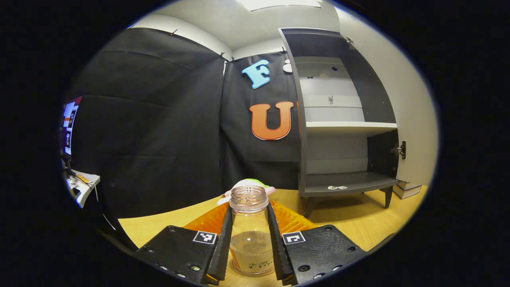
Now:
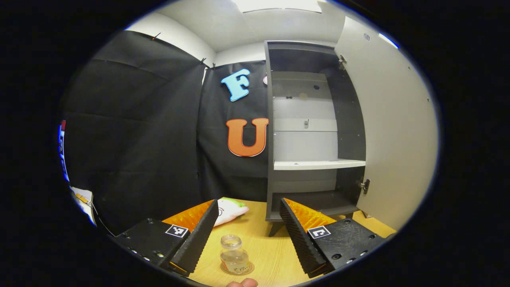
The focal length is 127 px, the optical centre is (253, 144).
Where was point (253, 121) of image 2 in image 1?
[276, 105]
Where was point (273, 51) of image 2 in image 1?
[289, 35]
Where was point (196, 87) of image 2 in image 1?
[217, 77]
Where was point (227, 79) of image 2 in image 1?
[248, 70]
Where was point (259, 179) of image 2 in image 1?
[285, 163]
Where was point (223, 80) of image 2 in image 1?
[243, 71]
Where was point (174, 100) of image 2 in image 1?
[196, 87]
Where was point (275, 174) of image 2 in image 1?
[307, 152]
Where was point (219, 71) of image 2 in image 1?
[238, 63]
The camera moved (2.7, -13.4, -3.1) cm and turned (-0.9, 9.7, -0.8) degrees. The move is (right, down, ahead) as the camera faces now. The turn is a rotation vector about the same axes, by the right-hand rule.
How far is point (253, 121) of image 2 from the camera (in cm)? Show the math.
Match in image 1: (276, 105)
Lens distortion: too large to triangulate
Estimated depth: about 85.6 cm
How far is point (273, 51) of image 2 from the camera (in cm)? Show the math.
Match in image 1: (289, 35)
Lens distortion: too large to triangulate
Estimated depth: about 42.3 cm
